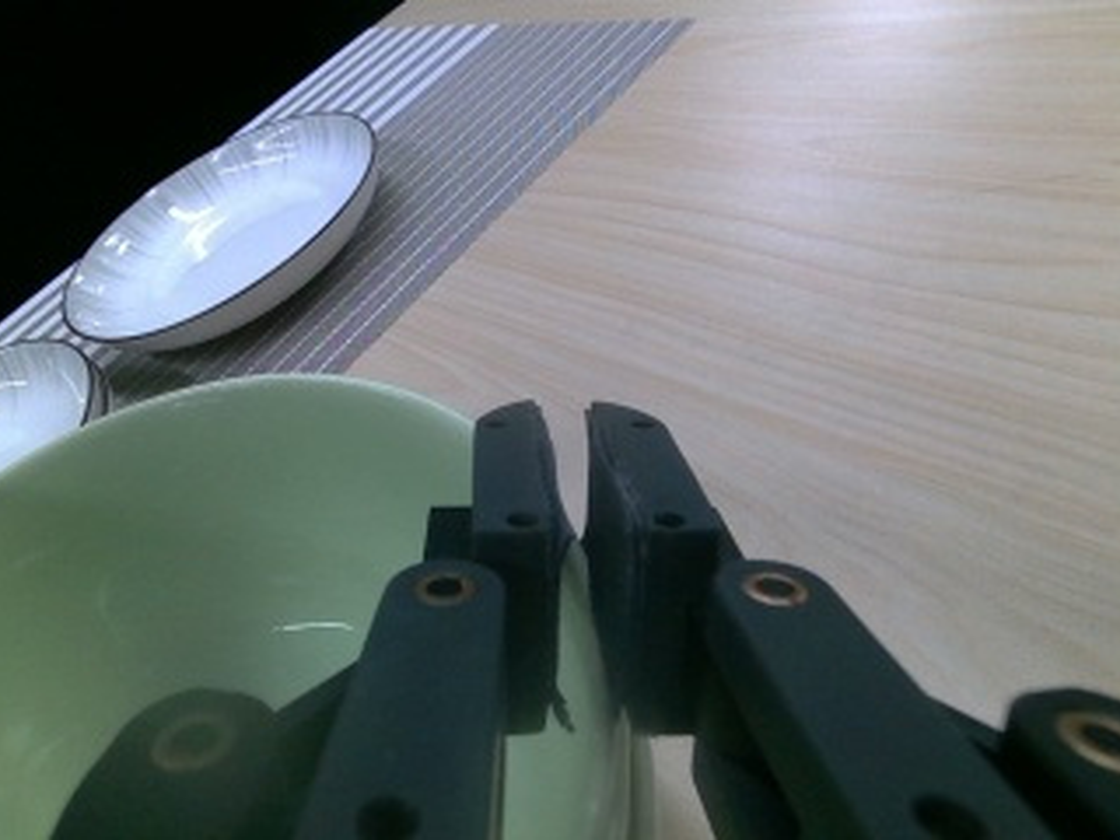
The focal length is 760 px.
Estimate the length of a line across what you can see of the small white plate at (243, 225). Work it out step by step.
Physical span: about 17.4 cm
Opposite edges: (82, 334), (376, 138)
Apparent span = sqrt((376 - 82)^2 + (334 - 138)^2) = 353 px
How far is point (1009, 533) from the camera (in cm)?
17.8
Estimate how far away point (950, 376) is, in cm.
21.1
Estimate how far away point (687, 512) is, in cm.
7.9
